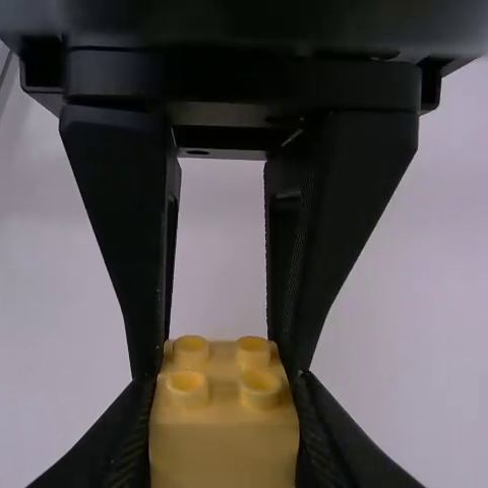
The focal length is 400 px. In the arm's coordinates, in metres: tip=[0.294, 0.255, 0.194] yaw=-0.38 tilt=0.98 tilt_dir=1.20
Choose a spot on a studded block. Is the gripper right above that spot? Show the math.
Studded block: pixel (224, 447)
Going straight down, the gripper lands at: (222, 394)
Error right in the image ≈ 0.000 m
Error up in the image ≈ -0.012 m
Image right, in the arm's axes = (cos(yaw), sin(yaw)) = (cos(-0.38), sin(-0.38)) = (0.929, -0.371)
Image up, in the arm's axes = (-sin(yaw), cos(yaw)) = (0.371, 0.929)
Move = error right × image right + error up × image up = 0.000 × (0.929, -0.371) + (-0.012) × (0.371, 0.929) = (-0.004, -0.011) m
Goal = tip + move = (0.294, 0.255) + (-0.004, -0.011) = (0.290, 0.244) m
Length of the move = √((-0.004)² + (-0.011)²) = 0.012 m
Lined up (within 0.02 m)? 0.012 < 0.02, so yes
